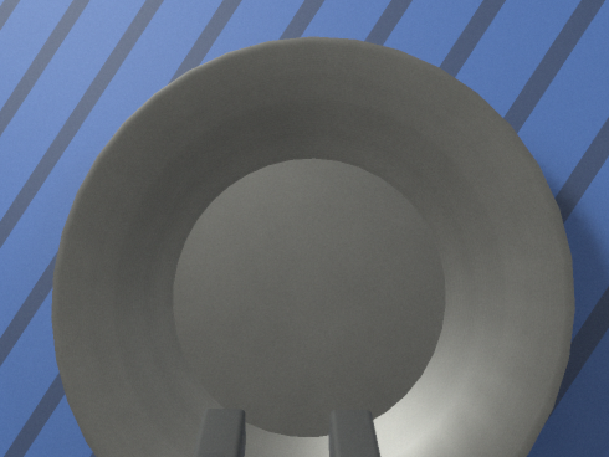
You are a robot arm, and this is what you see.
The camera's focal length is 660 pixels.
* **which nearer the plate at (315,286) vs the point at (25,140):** plate at (315,286)
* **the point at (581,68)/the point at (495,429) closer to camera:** point at (495,429)
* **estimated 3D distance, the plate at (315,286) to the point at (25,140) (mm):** 143
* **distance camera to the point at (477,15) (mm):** 252
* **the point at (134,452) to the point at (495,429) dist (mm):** 123
